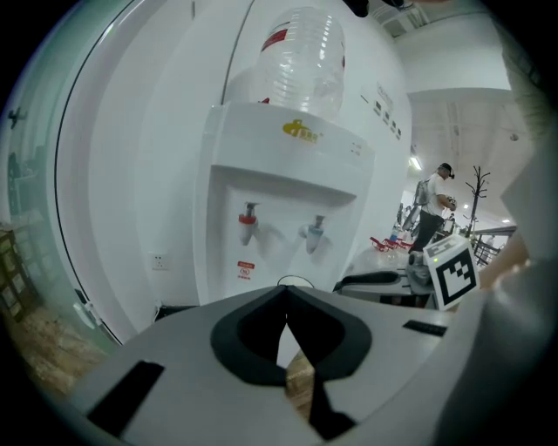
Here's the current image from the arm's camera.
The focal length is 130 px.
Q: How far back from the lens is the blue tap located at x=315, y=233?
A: Estimated at 20.3cm.
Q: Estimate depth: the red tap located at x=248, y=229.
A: 18.8cm, roughly.
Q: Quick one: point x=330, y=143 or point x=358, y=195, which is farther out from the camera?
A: Probably point x=358, y=195.
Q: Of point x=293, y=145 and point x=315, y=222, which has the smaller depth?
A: Closer: point x=293, y=145
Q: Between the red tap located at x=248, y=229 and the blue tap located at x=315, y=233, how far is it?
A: Just about 10.3cm.
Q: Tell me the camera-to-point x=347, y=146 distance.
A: Its depth is about 18.3cm.
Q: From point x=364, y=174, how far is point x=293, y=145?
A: Somewhere around 13.4cm.
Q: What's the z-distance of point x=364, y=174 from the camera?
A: It's roughly 20.1cm from the lens.
